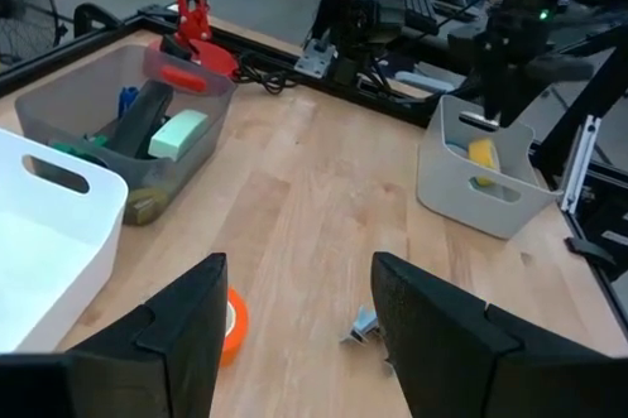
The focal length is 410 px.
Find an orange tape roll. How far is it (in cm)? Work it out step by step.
Position in the image: (238, 311)
Edges: (232, 361), (239, 296)
Span in pixels = sqrt((239 - 232)^2 + (361 - 296)^2) = 65 px
Real span ≈ 4.6 cm
Depth = focal length * real span / span in pixels = 410 * 4.6 / 65 = 29.0 cm
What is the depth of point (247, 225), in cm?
40.7
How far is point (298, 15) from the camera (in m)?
3.735
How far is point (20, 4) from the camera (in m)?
1.898
